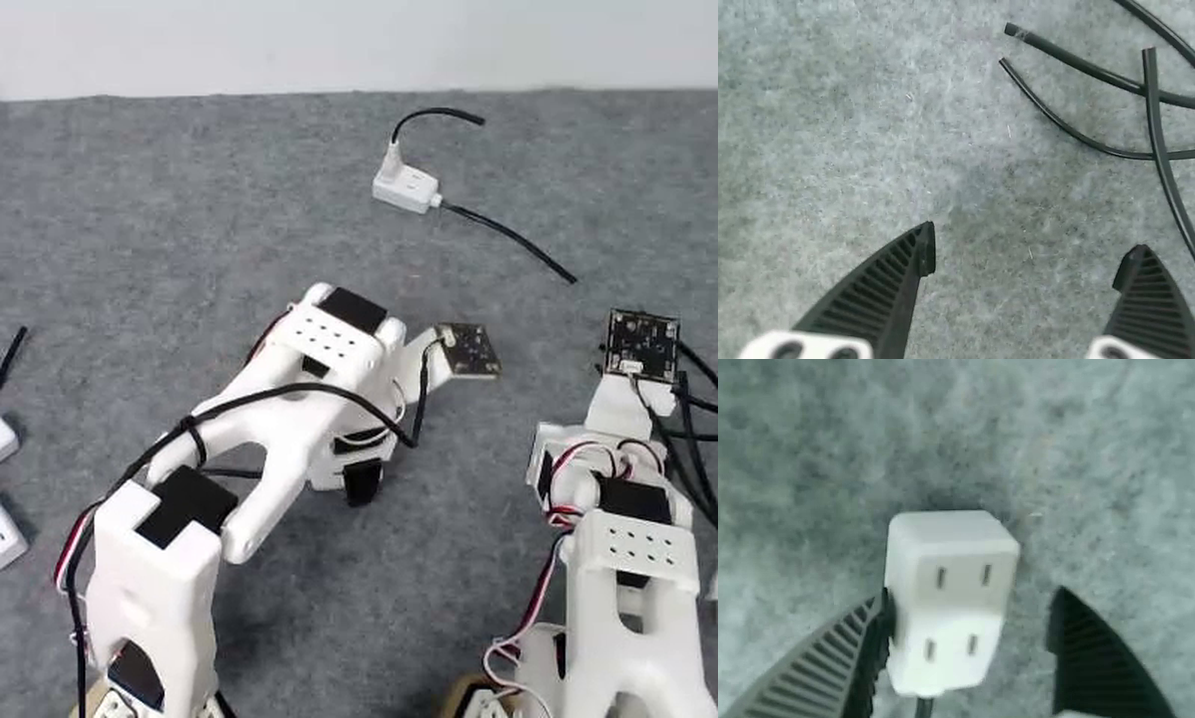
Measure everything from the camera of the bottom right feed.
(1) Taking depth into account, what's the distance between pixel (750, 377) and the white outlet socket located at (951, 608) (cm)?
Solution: about 7.7 centimetres
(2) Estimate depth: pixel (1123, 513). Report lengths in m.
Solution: about 0.141 metres
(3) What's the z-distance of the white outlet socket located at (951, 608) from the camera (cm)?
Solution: about 11.0 centimetres
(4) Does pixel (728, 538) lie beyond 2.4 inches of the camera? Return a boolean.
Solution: true
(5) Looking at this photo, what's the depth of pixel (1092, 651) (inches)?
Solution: about 3.9 inches
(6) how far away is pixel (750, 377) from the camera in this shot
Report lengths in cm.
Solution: about 11.0 centimetres
